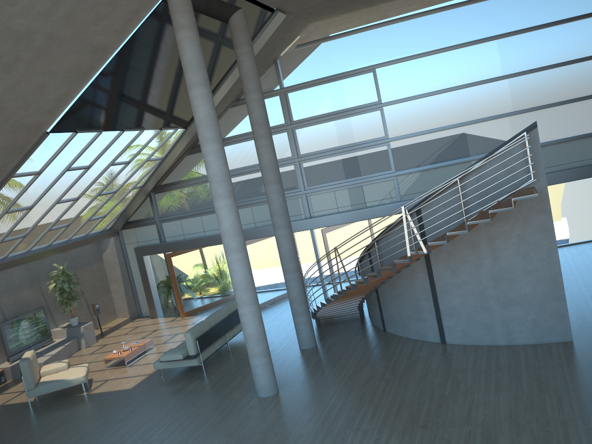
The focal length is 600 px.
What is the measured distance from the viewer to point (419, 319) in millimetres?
11351

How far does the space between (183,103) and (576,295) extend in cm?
946

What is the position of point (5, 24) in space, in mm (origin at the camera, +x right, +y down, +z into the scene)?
(-3717, -2522, 7808)

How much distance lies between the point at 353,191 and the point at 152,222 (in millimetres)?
6483

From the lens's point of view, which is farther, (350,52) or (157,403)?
(350,52)

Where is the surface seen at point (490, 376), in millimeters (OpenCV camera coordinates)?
(2965, 2361, 9169)

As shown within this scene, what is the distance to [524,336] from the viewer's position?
1010cm

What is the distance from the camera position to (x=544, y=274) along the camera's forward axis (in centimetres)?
982

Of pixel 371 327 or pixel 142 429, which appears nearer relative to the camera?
pixel 142 429

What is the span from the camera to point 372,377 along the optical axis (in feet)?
33.3

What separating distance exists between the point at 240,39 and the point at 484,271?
20.9ft

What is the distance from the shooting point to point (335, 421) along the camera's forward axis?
8795 millimetres

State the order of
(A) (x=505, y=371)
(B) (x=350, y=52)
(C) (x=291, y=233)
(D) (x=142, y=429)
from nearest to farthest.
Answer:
(A) (x=505, y=371)
(D) (x=142, y=429)
(C) (x=291, y=233)
(B) (x=350, y=52)

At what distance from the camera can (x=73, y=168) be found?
42.2 ft

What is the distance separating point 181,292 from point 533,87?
11.1m

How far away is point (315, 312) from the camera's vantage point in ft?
41.8

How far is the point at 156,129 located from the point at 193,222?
4.15 m

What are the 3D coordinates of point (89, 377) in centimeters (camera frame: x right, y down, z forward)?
(-472, 355, 1383)

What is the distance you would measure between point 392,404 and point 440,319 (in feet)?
8.26

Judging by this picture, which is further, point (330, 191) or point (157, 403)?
point (330, 191)

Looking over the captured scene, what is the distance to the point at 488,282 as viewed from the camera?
1023 centimetres

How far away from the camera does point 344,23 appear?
16111mm

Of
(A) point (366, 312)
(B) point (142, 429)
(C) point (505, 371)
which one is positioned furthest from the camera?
(A) point (366, 312)
